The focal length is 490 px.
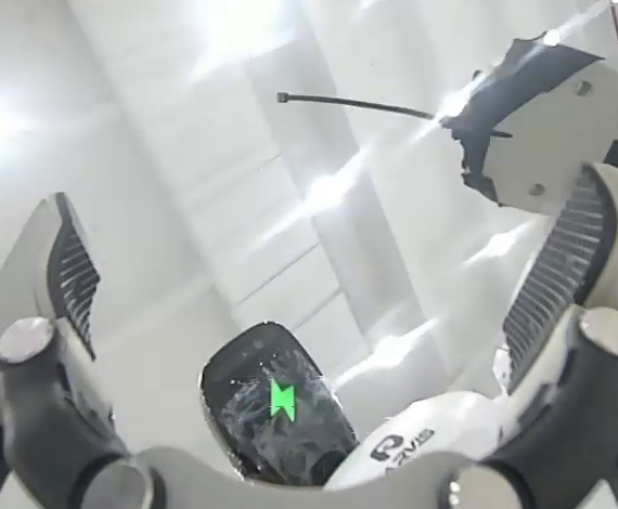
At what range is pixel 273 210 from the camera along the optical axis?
3.194m

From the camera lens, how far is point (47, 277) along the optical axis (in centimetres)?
10.2

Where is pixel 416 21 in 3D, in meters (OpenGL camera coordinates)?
(0.889, 1.933, -3.676)

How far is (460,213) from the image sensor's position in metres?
4.463

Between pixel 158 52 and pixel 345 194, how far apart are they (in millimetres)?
1758

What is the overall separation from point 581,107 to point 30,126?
272.1cm

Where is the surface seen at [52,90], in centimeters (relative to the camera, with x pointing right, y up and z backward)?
(-133.1, 86.0, -236.3)

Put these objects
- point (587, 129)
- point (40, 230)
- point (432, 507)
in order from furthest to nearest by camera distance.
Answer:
1. point (587, 129)
2. point (40, 230)
3. point (432, 507)

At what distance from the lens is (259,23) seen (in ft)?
9.818

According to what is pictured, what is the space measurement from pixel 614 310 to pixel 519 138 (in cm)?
14.5

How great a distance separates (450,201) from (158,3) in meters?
2.974

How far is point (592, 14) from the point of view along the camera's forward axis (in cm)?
487.0

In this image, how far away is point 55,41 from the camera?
2343mm

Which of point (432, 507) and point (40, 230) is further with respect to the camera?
point (40, 230)

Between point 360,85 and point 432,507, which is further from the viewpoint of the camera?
point 360,85

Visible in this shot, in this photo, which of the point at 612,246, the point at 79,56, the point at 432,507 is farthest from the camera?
the point at 79,56

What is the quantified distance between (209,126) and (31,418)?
2896 millimetres

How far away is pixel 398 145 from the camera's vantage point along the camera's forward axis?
3841 millimetres

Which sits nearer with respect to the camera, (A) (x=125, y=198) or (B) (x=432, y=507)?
(B) (x=432, y=507)

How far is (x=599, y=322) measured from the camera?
84 mm

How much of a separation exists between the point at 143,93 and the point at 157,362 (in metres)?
1.552

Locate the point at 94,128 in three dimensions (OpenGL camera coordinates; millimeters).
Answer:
(-1164, 699, -2519)

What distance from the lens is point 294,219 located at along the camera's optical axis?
331.7cm
